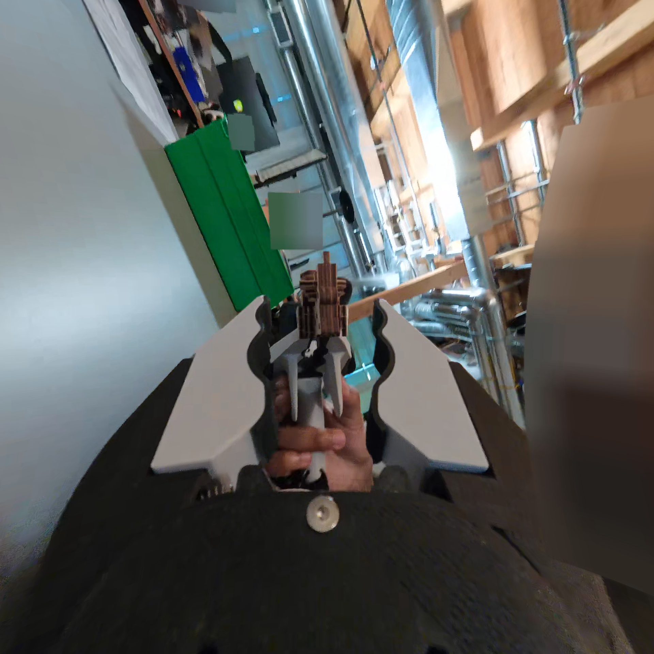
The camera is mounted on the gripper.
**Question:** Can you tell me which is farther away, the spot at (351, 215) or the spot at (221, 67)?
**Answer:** spot at (221, 67)

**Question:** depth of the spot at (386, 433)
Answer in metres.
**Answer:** 0.07

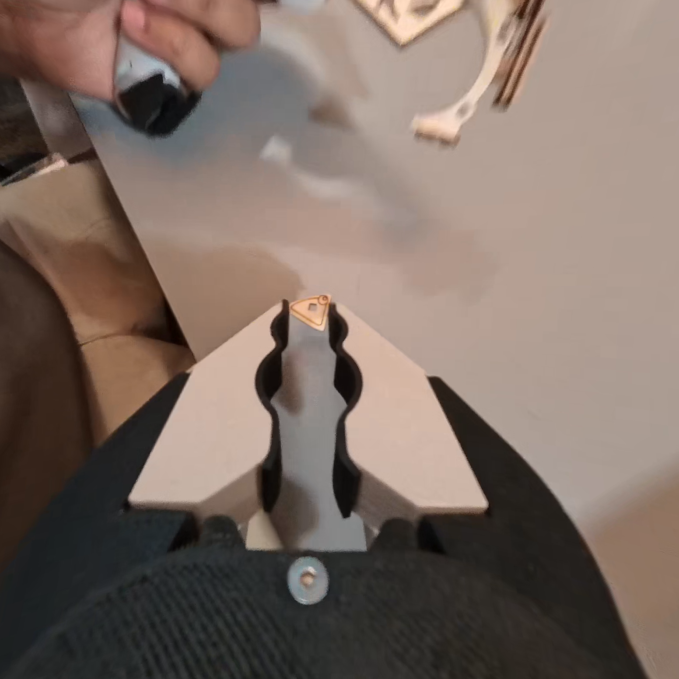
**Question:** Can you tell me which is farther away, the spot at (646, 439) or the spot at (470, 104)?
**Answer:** spot at (646, 439)

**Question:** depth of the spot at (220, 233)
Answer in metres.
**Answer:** 0.18

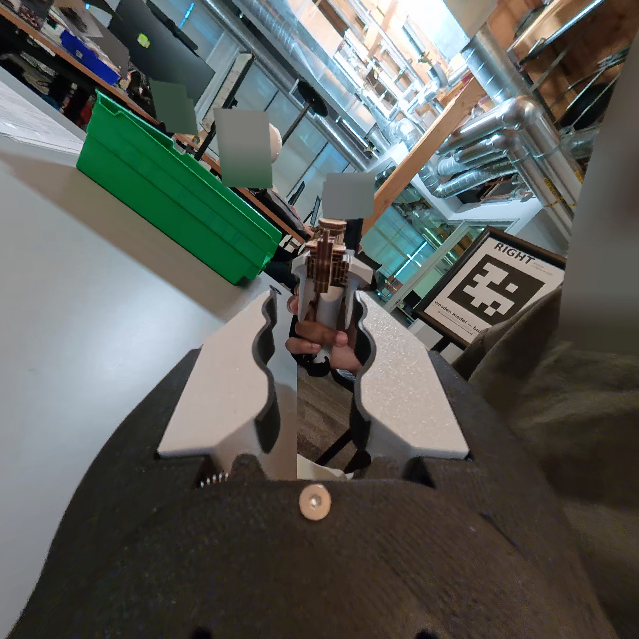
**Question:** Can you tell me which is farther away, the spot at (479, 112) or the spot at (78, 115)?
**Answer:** spot at (479, 112)

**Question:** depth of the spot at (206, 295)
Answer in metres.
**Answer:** 0.34

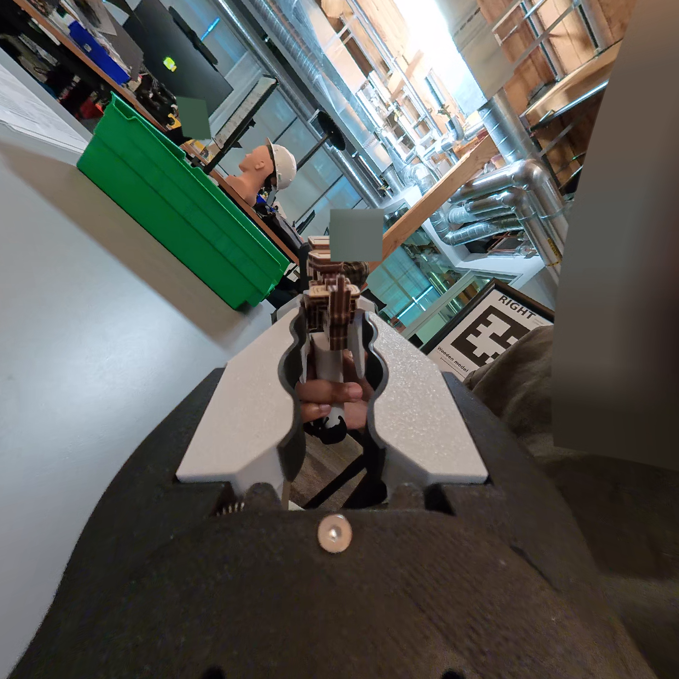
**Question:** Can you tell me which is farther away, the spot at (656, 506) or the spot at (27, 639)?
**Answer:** spot at (656, 506)

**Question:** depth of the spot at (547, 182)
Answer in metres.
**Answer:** 2.14

